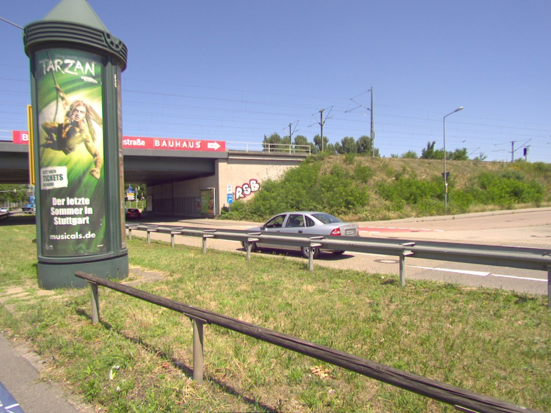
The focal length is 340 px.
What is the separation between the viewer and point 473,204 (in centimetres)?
3314

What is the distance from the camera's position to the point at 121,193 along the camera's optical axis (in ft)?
20.8

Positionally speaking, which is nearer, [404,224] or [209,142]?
[404,224]

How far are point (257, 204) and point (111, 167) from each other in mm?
25579

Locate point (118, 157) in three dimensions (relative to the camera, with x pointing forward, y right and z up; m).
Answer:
(6.13, -2.88, 0.88)

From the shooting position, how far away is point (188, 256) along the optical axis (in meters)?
9.59

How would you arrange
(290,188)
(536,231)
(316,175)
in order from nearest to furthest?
(536,231), (290,188), (316,175)

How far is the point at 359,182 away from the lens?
109ft

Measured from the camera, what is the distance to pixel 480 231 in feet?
64.7

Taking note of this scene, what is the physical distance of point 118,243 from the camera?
20.3 feet

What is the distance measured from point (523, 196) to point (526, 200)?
2.60 feet

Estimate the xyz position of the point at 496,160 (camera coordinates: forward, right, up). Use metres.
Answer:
(52.93, 32.66, 6.71)

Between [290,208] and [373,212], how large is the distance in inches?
276

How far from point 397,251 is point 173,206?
142 feet

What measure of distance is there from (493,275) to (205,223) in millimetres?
27006

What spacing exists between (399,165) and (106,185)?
41.7 m

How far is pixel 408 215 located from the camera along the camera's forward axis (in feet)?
96.0

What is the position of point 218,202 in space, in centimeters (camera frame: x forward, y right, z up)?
(3469, -581, 42)

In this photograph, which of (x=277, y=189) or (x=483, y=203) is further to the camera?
(x=483, y=203)

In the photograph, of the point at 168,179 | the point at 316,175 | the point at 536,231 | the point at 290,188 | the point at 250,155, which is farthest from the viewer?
the point at 168,179

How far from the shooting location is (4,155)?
2804 cm

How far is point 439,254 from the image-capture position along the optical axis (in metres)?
6.13

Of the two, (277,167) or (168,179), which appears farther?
(168,179)
